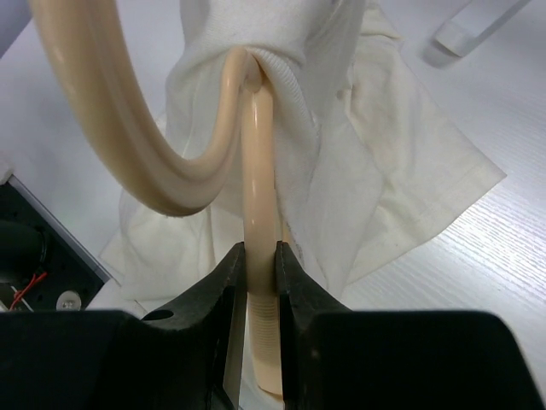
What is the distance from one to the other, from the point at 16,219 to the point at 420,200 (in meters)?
0.433

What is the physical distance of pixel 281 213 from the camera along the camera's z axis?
0.155 m

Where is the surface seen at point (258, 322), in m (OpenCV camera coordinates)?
(-0.006, 0.046, 0.135)

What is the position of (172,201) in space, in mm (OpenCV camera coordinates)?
(-21, -1, 70)

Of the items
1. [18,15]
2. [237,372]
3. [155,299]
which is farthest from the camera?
[18,15]

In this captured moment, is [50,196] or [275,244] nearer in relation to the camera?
[275,244]

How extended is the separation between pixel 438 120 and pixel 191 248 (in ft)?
0.831

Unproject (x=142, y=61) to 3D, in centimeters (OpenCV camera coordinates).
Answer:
(-15.7, -17.5, 39.9)

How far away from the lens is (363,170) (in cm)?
29.1

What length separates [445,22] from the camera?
29.5 centimetres

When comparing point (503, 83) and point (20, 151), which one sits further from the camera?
point (20, 151)

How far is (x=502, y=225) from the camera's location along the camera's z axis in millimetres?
264

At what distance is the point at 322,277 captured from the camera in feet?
0.890

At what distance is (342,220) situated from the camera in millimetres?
284

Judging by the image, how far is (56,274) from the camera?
354mm

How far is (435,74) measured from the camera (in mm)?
306

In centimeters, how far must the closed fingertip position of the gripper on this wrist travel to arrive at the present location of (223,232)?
15.8

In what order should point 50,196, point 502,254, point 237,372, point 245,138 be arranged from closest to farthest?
point 237,372 < point 245,138 < point 502,254 < point 50,196

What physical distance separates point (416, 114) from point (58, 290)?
39.4 centimetres

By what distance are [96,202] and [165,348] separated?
371mm

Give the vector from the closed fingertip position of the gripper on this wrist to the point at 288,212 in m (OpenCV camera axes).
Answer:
(0.012, -0.017, 0.012)

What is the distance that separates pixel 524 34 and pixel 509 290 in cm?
22.4

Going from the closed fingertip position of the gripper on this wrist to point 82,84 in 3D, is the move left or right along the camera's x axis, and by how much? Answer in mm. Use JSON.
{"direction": "left", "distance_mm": 22}

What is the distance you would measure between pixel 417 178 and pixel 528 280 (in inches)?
4.37

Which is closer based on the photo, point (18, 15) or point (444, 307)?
point (444, 307)

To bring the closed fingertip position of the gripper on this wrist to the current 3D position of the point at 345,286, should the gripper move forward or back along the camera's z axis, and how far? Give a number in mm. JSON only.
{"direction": "forward", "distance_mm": 132}

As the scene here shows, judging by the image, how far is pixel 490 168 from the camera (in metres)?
0.275
